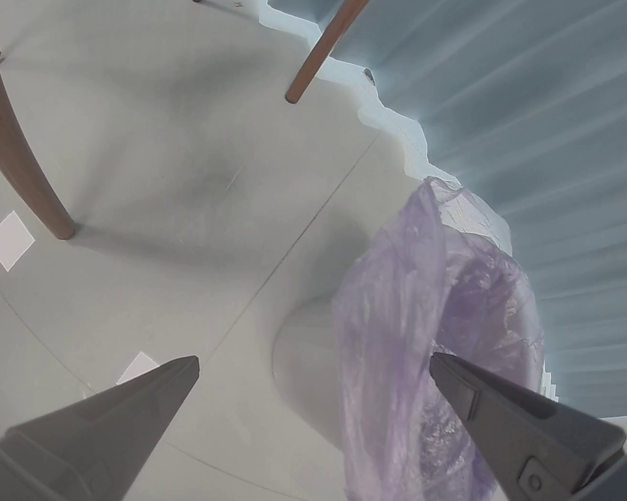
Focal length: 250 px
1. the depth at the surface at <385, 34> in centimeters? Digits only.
43.9
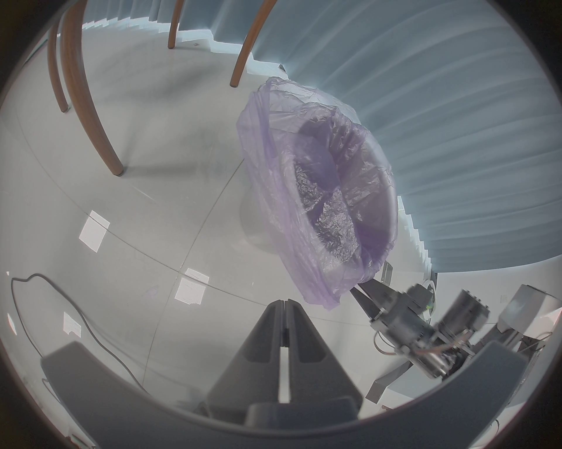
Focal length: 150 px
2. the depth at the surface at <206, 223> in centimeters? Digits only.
31.1
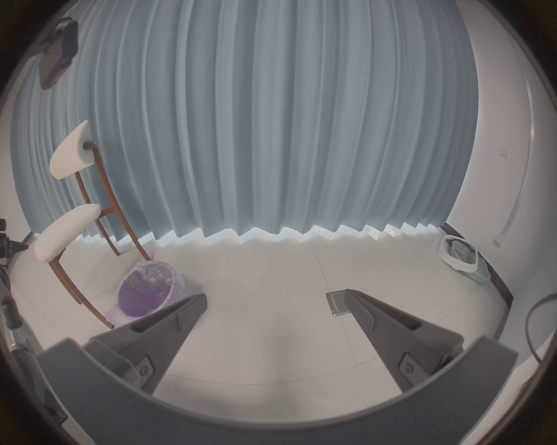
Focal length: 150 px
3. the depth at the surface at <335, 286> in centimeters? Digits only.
66.3
